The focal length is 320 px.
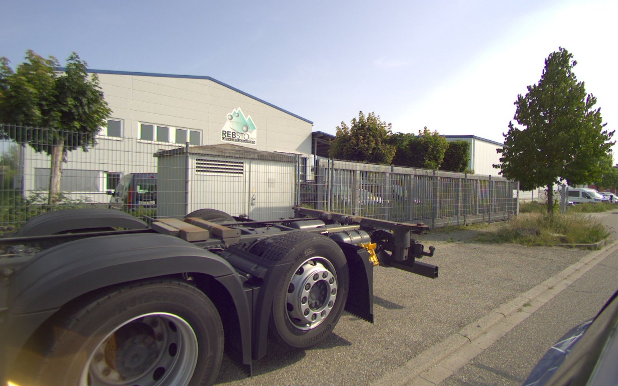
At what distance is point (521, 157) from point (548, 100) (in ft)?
6.14

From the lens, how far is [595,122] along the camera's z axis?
384 inches

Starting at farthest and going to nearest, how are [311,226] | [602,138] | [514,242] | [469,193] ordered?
[469,193] > [602,138] > [514,242] > [311,226]

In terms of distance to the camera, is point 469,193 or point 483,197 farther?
point 483,197

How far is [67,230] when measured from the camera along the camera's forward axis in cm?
312

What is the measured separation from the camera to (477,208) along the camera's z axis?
13.8m

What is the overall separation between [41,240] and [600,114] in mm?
13074

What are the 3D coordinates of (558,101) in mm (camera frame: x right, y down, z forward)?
(7944, -2648, 10002)

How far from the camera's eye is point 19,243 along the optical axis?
8.33 ft

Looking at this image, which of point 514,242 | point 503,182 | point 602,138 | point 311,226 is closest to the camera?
point 311,226

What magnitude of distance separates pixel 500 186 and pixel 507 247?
845 centimetres

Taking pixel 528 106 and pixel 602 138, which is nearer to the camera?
pixel 602 138

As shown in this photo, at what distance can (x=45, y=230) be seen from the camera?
2.77 m

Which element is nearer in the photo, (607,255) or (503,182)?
(607,255)

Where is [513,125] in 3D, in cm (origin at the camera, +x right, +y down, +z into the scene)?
(706, -206, 1080)

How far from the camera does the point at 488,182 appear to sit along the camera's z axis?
47.2 feet

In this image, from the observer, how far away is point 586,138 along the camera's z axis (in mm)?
9502

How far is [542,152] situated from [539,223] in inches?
91.5

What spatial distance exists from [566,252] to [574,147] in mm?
3728

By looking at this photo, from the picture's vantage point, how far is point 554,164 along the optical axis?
10.5 m

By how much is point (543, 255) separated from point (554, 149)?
188 inches

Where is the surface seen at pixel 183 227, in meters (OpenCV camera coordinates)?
(-1.27, 0.39, 3.36)

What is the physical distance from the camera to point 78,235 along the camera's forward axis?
9.19 ft
